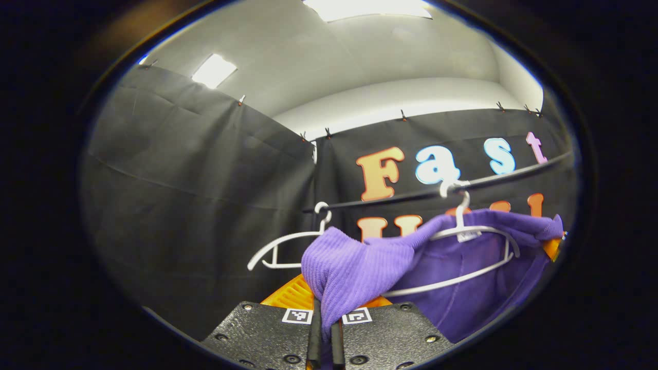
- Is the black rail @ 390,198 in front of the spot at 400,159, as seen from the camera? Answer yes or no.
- Yes.
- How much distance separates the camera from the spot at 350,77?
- The spot at 350,77 sits about 191.4 centimetres away.
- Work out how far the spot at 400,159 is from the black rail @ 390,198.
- About 64.6 centimetres apart.
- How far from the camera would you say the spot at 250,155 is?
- The camera is 76.3 centimetres from the spot at 250,155.
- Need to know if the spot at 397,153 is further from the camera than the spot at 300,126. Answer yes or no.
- No.
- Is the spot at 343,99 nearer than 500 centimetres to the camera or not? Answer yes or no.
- Yes.
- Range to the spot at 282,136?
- Estimated at 102.7 centimetres.
